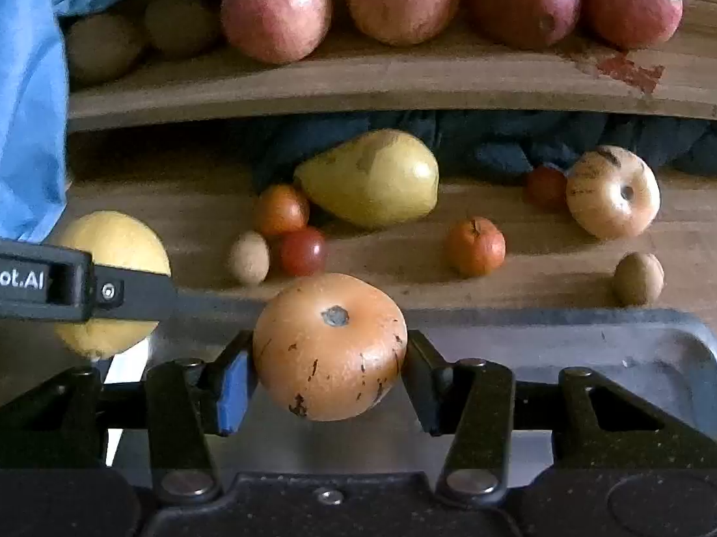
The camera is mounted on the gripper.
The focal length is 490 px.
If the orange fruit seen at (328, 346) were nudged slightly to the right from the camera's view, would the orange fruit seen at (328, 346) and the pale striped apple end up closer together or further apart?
closer together

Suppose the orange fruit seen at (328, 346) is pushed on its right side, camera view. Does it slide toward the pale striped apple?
no

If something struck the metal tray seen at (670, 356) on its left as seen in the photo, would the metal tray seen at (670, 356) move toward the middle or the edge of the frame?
the edge

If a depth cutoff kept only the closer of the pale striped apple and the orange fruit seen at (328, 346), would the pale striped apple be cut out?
yes

